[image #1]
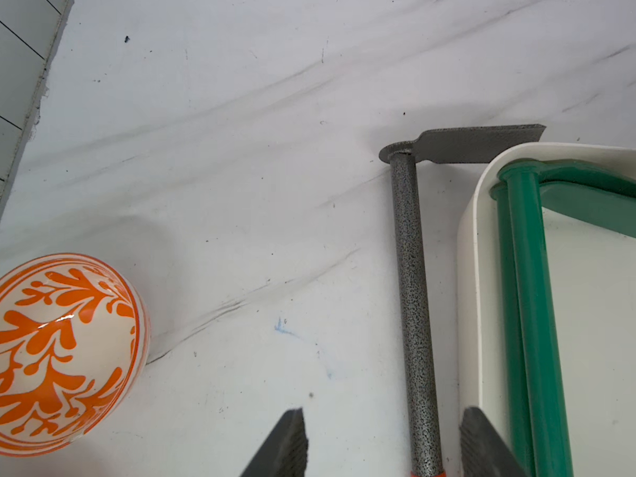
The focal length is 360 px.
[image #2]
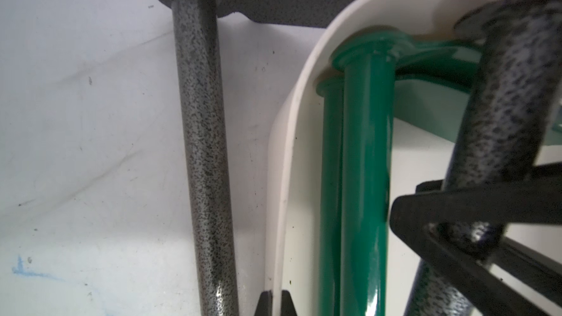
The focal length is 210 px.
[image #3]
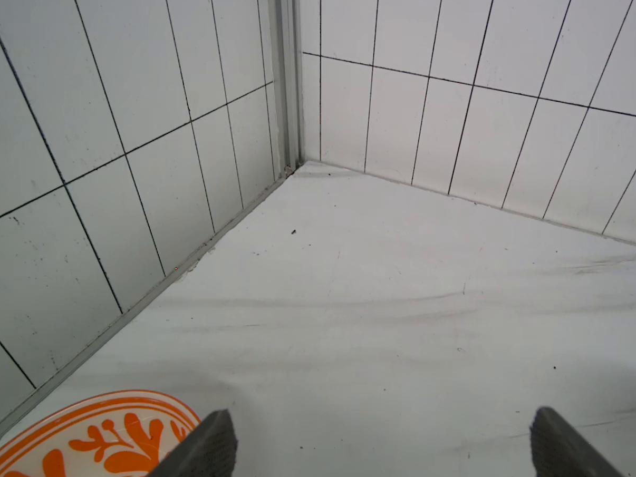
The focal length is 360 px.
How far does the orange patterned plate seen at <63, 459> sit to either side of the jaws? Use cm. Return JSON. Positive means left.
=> {"left_cm": 15.0}
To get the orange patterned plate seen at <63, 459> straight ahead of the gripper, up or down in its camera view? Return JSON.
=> {"value": "down"}
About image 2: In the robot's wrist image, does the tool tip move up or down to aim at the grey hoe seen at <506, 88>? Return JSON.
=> {"value": "up"}
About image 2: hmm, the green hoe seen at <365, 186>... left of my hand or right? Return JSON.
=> {"value": "right"}
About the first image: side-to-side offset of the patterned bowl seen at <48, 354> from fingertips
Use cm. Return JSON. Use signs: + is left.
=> {"left_cm": 22.8}
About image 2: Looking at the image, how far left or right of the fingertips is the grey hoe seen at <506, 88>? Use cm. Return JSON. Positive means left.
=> {"left_cm": -8.0}
